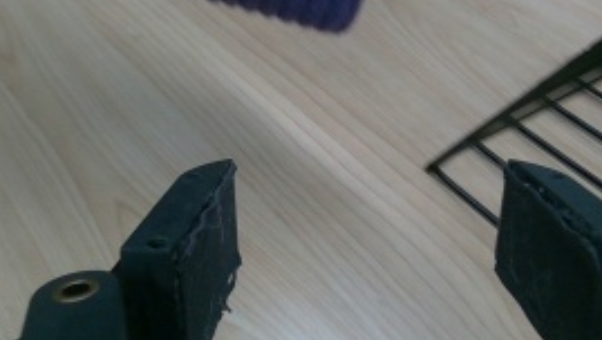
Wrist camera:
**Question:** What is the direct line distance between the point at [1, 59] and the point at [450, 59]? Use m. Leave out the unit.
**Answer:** 0.285

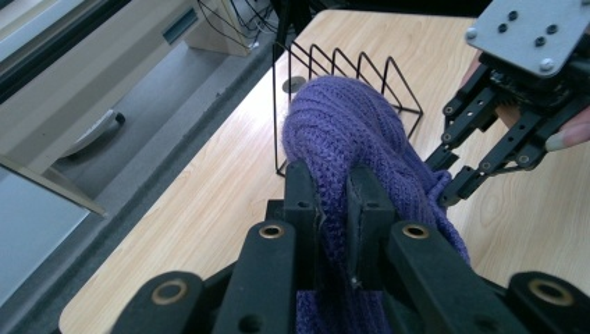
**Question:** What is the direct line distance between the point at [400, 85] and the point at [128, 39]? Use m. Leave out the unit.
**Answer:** 1.228

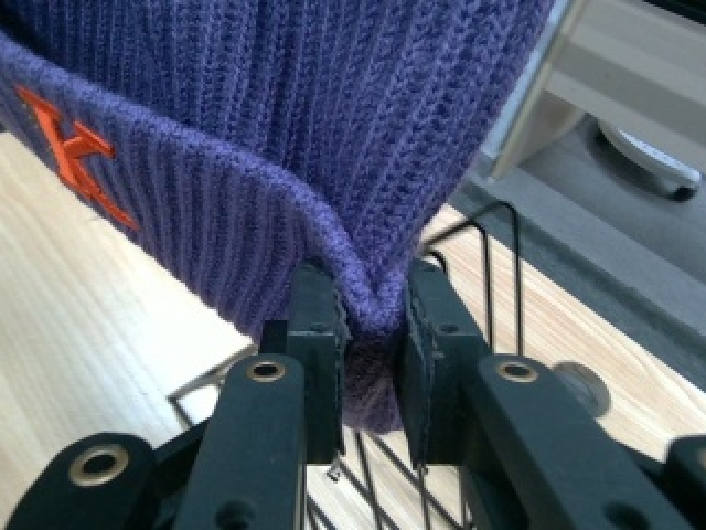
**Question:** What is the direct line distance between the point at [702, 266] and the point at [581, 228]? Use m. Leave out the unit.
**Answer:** 0.349

